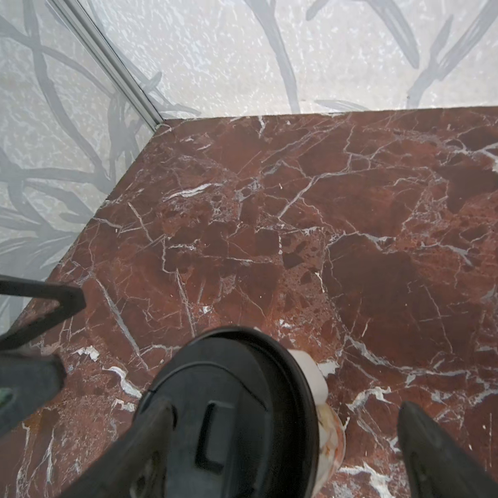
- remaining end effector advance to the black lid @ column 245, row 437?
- ~0.5 cm.
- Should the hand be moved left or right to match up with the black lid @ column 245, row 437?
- Left.
